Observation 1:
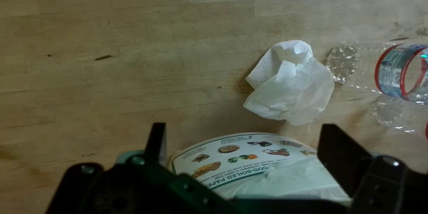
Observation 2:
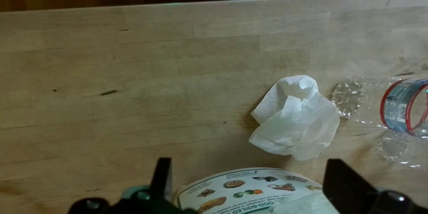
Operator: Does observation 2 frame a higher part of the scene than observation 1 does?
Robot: yes
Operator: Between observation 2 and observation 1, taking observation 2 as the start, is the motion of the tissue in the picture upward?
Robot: yes
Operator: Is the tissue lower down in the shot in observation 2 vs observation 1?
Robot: yes
